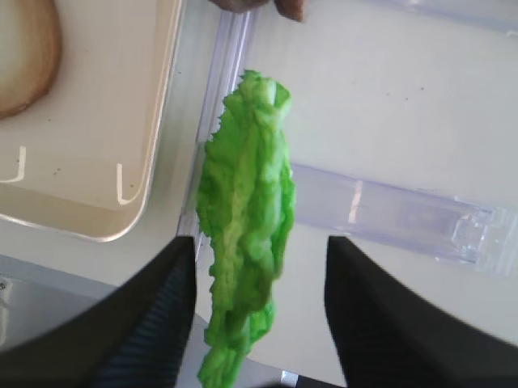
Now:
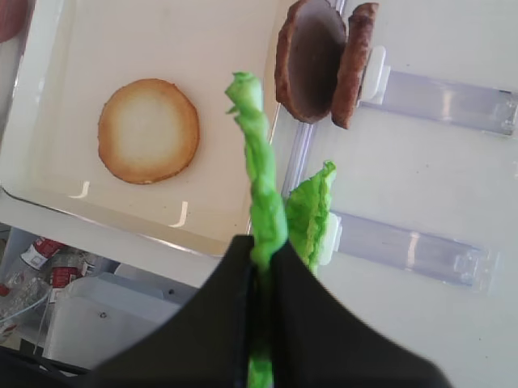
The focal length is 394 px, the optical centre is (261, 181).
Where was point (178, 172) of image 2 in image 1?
[28, 104]
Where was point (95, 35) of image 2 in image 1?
out of view
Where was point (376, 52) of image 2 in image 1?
out of view
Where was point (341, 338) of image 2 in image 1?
on the gripper
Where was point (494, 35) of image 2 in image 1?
out of view
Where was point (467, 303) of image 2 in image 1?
[467, 285]
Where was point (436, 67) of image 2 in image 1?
out of view
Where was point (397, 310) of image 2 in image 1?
hidden
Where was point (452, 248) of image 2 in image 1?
[451, 211]
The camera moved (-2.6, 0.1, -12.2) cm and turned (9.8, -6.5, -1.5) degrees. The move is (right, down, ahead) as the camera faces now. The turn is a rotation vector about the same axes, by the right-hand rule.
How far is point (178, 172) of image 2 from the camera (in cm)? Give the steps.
Match in image 1: (28, 104)
Lens distortion: small
Without the rotation = (28, 104) rotated by (-9.8, 6.5, 1.5) degrees = (90, 170)
Shift in x = 90 - 178 = -88 px
Pixels from centre = 90 - 261 = -171 px
Depth = (focal length * move right - pixels from centre * move ahead) / shift = (394 * (-2.6) - (-171) * (-12.2)) / (-88) = (-1024.4 - 2086.2) / (-88) = -3110.6 / (-88) = 35.3 cm
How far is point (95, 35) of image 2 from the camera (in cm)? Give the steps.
Match in image 1: out of view, so can't triangulate
Estimated depth: about 38.6 cm
